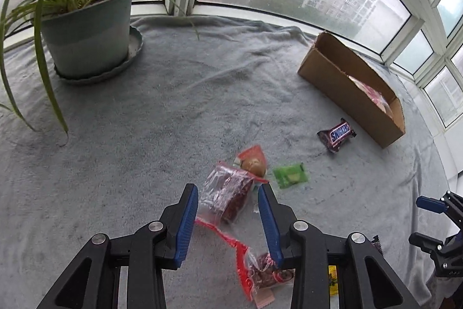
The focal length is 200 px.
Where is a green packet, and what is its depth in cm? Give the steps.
Position in the image: (291, 177)
Endpoints: (287, 165), (293, 184)
Size in the image = sqrt((293 - 287)^2 + (184 - 165)^2) = 20 px
True size ≈ 2.4 cm
Distance = focal length * true size / size in the image = 200 * 2.4 / 20 = 24.0 cm
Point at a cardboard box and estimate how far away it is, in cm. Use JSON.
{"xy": [331, 76], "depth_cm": 29.5}
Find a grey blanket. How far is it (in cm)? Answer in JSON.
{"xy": [168, 105], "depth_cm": 22.7}
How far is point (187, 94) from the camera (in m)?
0.24
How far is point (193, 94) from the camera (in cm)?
24.1
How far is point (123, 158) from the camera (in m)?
0.18
